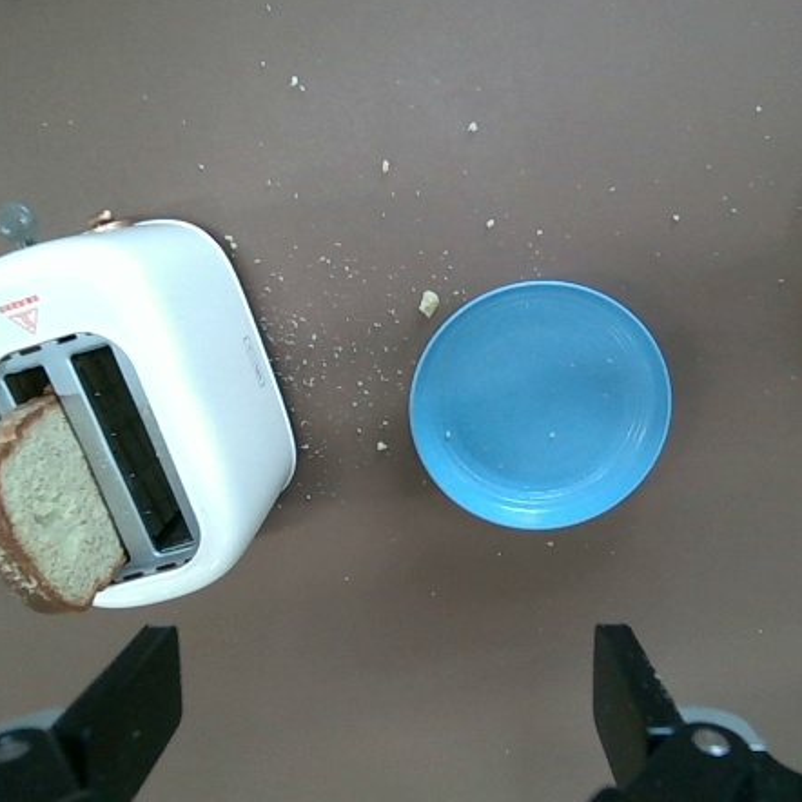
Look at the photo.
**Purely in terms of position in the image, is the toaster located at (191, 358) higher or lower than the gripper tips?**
Higher.

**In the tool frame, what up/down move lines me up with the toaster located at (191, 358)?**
50 millimetres up.

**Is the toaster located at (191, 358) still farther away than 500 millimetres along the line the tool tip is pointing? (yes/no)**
No.

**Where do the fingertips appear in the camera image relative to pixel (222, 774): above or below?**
Above.

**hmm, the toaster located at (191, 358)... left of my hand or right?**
Left.

